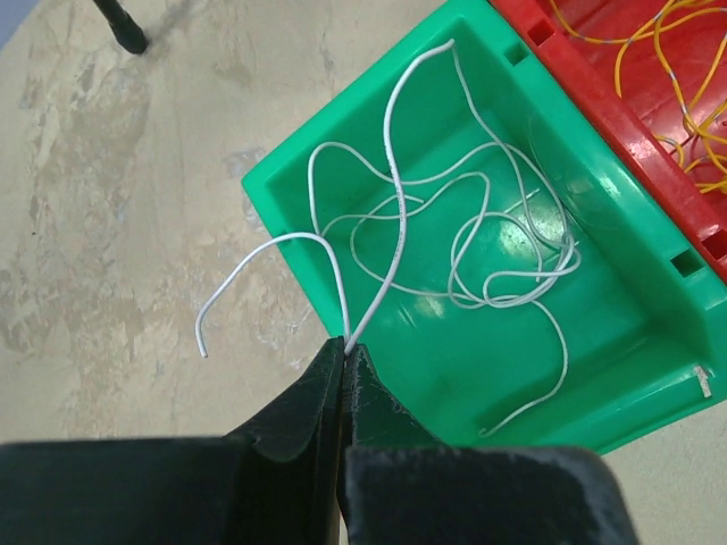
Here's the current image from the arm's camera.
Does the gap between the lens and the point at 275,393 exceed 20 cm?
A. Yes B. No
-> A
